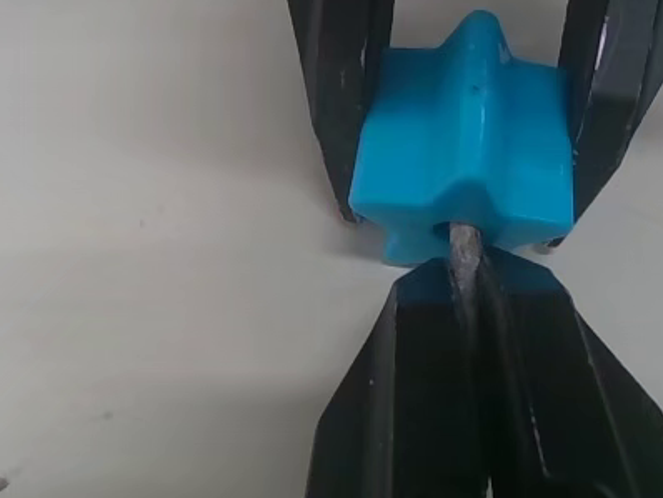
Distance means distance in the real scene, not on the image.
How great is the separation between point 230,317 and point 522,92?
5.6 cm

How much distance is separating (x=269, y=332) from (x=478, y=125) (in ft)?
0.146

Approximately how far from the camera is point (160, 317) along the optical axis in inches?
4.13

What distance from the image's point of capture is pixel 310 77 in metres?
0.096

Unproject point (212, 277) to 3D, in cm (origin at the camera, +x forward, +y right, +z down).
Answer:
(10.7, -1.9, 0.4)

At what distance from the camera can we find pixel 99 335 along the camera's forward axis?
0.104 meters

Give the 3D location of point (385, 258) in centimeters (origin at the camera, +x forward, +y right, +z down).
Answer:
(10.7, 0.9, 0.2)

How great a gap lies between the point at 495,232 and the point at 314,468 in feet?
0.137

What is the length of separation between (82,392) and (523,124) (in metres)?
0.076

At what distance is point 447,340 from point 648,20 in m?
0.054

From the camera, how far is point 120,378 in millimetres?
101

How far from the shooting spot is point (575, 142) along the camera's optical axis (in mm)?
92

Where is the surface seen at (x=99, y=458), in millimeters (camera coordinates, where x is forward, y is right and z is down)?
(97, -32, 29)

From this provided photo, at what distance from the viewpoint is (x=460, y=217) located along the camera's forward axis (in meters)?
0.089

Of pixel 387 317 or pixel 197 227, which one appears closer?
pixel 387 317

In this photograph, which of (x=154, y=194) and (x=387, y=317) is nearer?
(x=387, y=317)

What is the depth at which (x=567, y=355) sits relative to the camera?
2.65 inches

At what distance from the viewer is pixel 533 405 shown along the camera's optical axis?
0.204 ft

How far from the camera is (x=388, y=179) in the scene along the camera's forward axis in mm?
92
